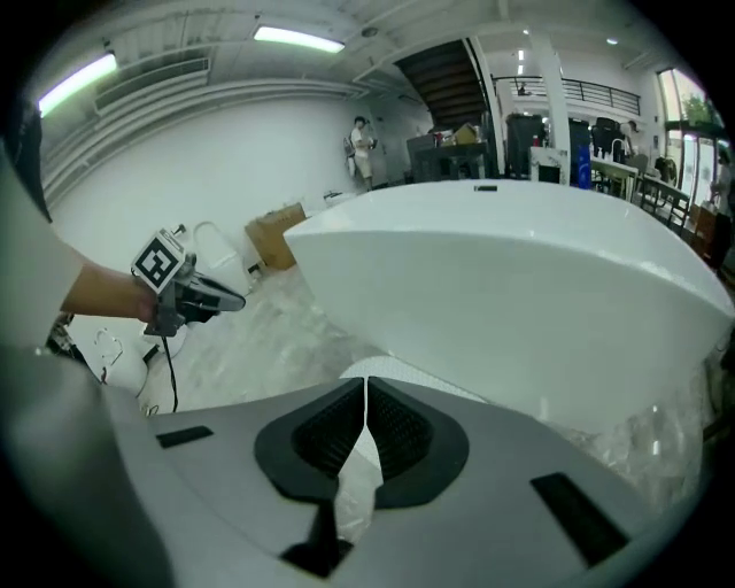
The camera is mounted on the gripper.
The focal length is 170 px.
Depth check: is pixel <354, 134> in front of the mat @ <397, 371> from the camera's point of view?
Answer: No
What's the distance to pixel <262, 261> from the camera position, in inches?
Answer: 99.4
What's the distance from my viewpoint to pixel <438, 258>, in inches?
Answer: 13.0
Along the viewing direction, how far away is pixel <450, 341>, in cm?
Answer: 44.5
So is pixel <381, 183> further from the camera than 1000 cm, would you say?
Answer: No
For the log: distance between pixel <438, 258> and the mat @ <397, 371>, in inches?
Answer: 21.6
